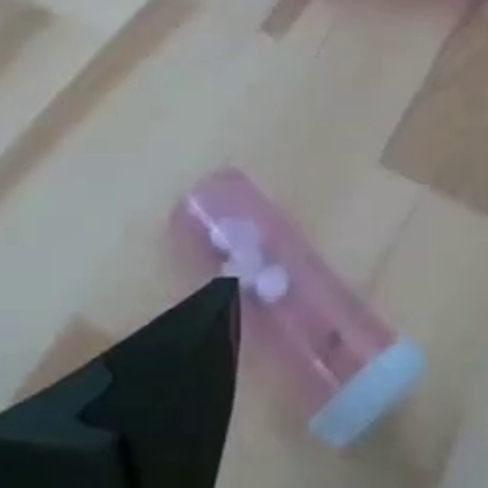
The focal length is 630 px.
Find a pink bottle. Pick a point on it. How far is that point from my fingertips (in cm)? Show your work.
Where the fingertips would meet: pixel (374, 304), depth: about 10.9 cm
Pink bottle: pixel (354, 366), depth: about 13.6 cm
Forward = object depth - fingertip depth = 13.6 - 10.9 = 2.7 cm
Right of the fingertips: about -0.2 cm
Down from the fingertips: about 1.8 cm
Total distance = sqrt(forward^2 + right^2 + down^2) = sqrt(2.7^2 + (-0.2)^2 + 1.8^2) = 3.3 cm
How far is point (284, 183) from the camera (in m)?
0.17
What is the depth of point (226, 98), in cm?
17.9
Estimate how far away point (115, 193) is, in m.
0.16
